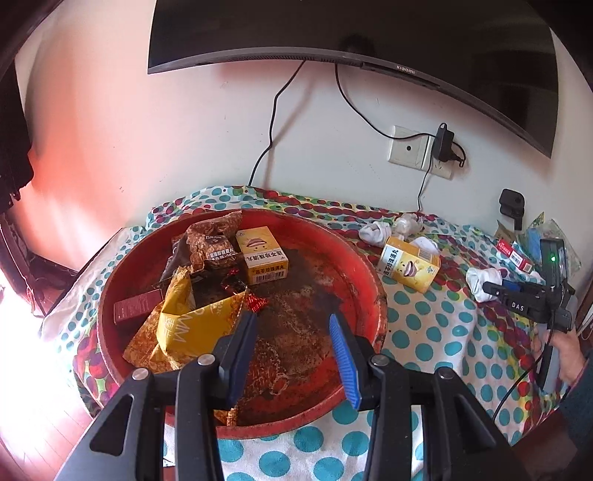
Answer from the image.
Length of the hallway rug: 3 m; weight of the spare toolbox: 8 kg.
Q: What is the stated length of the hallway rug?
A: 3 m
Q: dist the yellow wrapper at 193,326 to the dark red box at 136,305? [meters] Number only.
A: 0.101
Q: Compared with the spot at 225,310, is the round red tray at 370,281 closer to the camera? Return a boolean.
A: false
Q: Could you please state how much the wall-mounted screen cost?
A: The price of the screen cannot be determined from the photo.
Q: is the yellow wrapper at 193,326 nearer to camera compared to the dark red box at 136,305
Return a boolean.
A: true
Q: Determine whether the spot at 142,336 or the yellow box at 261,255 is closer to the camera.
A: spot at 142,336
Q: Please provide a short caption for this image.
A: Red tray of packets and boxes before a gripper
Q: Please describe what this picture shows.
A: A large round red tray holding assorted packets and small boxes rests on a patterned cloth beneath a dark screen, with black and blue gripper fingers in the foreground and a hand holding a device at the right.
